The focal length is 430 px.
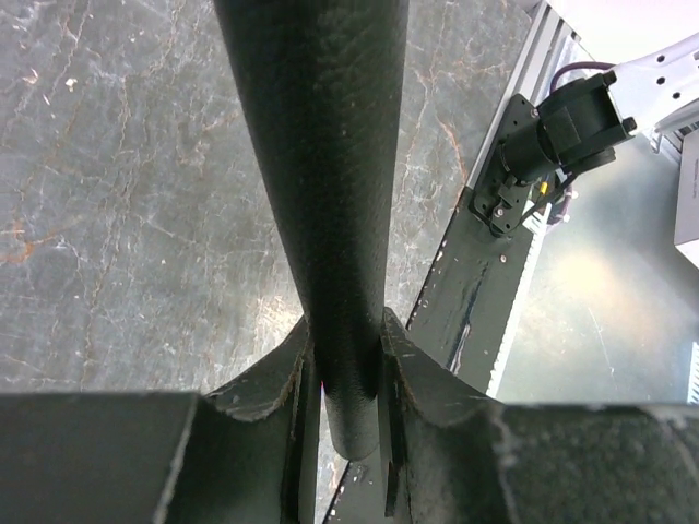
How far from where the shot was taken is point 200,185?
360mm

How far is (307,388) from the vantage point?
0.081m

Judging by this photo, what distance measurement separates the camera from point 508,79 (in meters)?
0.576

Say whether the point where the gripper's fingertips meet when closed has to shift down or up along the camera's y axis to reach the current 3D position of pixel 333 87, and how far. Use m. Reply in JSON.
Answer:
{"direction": "up", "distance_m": 0.042}

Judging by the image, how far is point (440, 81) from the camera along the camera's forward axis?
0.515 meters

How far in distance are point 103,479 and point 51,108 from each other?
0.382 meters

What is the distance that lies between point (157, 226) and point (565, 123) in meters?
0.395

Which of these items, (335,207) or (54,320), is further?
(54,320)

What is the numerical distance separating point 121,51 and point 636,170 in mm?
720

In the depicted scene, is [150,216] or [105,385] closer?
[105,385]

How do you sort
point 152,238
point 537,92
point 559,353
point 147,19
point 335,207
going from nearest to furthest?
point 335,207 < point 152,238 < point 147,19 < point 559,353 < point 537,92

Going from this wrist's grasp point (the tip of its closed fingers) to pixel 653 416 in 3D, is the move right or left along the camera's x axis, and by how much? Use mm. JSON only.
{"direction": "right", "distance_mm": 25}

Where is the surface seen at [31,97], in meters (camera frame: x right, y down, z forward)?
(-0.241, -0.123, 0.315)

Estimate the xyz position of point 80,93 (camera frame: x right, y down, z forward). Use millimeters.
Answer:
(-215, -133, 330)

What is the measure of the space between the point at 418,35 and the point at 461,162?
0.538 feet

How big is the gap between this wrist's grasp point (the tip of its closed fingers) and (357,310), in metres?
0.054

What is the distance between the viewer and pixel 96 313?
307 mm

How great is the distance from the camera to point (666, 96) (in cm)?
37.2

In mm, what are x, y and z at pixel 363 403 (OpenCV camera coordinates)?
(2, 42, 129)

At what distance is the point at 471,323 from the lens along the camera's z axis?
460 millimetres

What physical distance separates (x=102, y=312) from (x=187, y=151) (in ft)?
0.481

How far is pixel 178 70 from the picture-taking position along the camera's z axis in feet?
1.213

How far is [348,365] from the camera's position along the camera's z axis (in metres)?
0.111

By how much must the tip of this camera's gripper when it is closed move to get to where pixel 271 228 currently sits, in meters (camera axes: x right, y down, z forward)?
(-0.073, -0.049, 0.232)

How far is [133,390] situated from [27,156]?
18.6 cm

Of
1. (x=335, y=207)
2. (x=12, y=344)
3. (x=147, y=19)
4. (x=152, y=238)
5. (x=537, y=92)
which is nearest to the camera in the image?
(x=335, y=207)

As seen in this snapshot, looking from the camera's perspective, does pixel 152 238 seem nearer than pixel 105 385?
No
